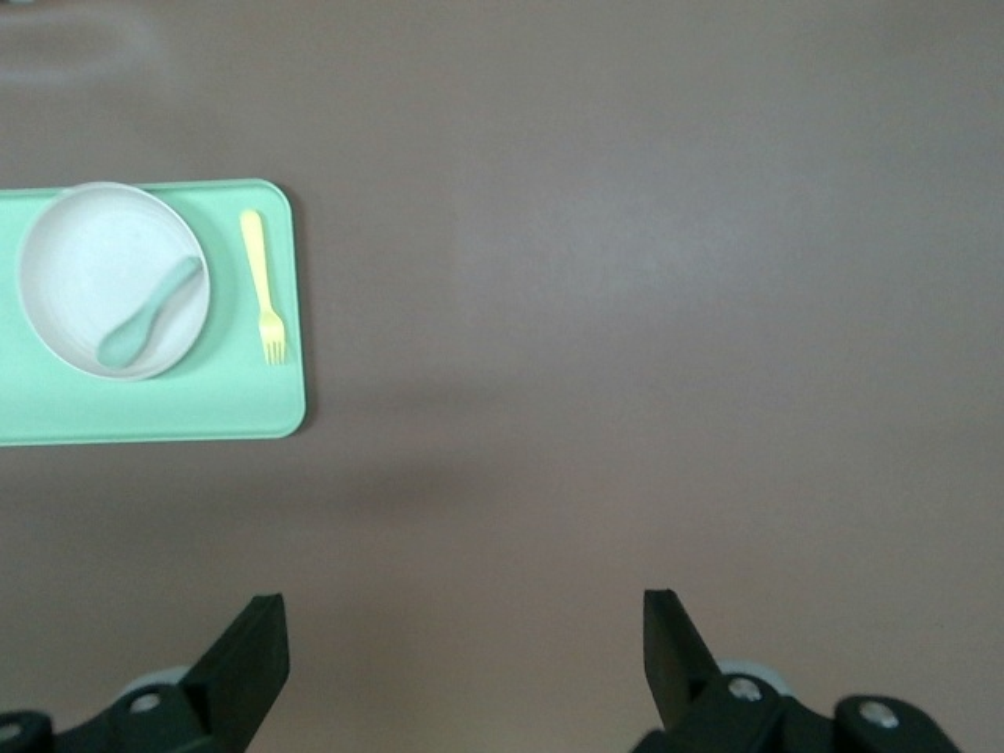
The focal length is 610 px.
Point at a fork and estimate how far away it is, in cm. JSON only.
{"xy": [262, 286], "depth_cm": 62.5}
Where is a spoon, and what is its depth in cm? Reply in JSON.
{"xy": [149, 314], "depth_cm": 63.2}
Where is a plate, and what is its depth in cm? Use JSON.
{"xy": [94, 267], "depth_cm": 63.0}
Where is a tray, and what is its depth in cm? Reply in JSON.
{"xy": [189, 400], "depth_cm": 64.5}
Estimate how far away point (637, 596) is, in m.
0.656
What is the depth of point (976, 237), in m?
0.599
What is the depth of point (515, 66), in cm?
59.7
